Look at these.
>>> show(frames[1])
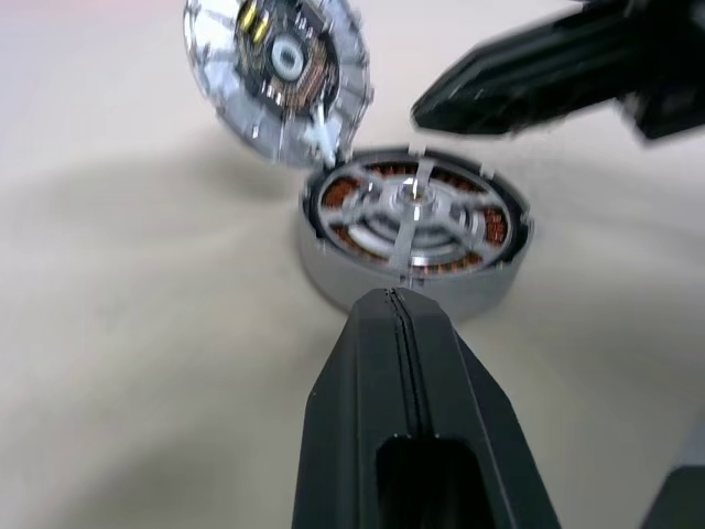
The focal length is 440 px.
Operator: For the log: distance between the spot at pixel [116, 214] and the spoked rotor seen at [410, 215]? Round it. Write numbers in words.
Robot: Five inches
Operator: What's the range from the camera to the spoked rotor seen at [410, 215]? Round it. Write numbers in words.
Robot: Seven inches
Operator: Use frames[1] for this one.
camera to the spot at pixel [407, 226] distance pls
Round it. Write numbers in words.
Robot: Seven inches
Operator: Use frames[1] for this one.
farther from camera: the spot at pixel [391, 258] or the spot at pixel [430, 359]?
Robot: The spot at pixel [391, 258]
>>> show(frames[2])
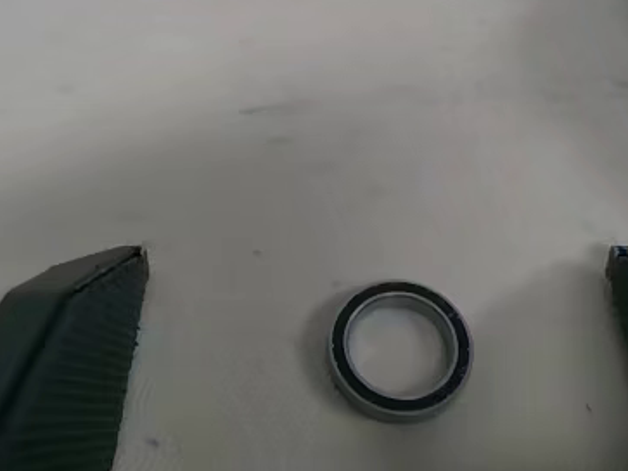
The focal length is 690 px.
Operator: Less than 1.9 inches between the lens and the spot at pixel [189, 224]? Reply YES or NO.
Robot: NO
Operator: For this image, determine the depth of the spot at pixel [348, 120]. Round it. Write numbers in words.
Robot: Five inches
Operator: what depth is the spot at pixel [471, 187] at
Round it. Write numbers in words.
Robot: Four inches
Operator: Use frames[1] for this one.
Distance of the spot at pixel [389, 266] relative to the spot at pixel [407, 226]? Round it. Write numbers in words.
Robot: One inch
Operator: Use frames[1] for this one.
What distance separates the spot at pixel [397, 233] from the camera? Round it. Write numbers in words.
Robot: Seven inches
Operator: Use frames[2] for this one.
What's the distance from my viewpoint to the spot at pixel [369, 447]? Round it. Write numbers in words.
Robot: Four inches
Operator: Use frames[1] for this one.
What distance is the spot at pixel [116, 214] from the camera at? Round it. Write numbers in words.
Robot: Eight inches
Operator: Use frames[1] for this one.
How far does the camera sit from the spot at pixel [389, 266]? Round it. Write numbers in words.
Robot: Six inches
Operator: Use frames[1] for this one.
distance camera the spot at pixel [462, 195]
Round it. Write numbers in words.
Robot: Seven inches
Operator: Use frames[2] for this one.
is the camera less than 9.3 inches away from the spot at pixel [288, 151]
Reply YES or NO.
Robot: YES
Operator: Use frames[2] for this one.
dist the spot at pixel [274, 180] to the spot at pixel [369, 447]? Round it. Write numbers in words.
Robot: Two inches
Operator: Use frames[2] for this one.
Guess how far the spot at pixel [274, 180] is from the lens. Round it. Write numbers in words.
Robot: Four inches
